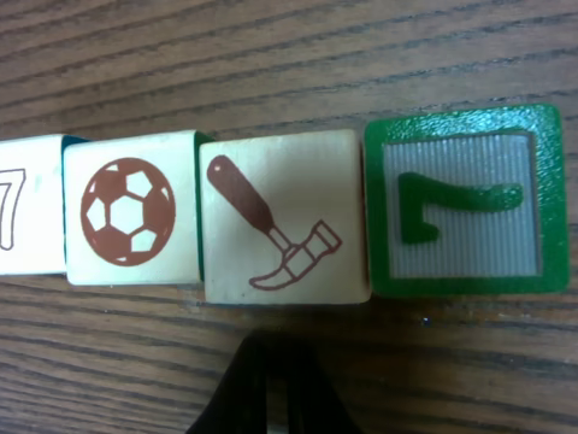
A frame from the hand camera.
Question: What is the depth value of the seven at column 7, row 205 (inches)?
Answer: It's about 3.3 inches away.

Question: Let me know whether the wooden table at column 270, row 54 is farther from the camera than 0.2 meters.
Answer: no

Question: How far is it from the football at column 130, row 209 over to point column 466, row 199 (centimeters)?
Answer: Estimated: 6.1 centimeters.

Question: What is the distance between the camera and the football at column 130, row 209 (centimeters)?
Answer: About 7.7 centimeters from the camera.

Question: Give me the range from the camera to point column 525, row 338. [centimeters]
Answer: Looks like 8.7 centimeters.

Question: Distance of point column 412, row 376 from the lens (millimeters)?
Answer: That's 92 millimeters.

